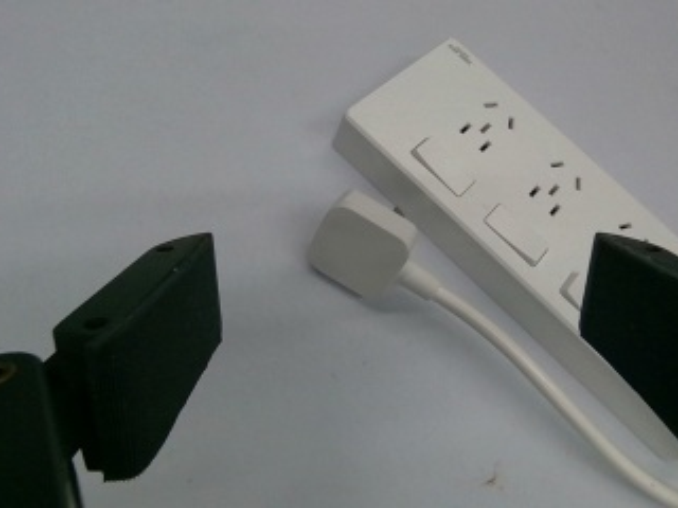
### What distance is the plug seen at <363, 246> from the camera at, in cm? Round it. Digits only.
18

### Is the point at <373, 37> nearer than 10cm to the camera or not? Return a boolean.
false

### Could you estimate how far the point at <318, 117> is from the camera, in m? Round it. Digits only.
0.23

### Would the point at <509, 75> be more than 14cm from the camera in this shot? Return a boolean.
true

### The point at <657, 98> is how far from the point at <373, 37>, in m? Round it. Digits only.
0.20

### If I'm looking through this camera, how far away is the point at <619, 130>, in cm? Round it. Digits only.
27

